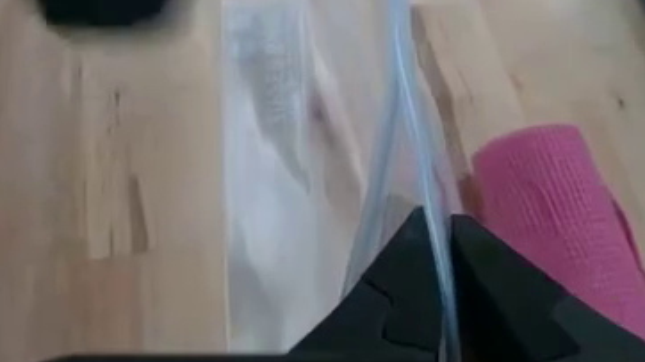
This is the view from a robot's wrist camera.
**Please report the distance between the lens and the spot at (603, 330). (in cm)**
About 6.2 centimeters

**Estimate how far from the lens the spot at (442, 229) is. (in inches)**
About 3.7 inches

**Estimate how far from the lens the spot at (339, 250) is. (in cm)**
About 20.9 centimeters

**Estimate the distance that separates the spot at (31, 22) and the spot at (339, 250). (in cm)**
About 14.0 centimeters

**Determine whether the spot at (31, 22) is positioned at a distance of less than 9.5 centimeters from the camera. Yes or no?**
No

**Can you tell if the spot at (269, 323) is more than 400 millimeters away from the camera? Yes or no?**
No

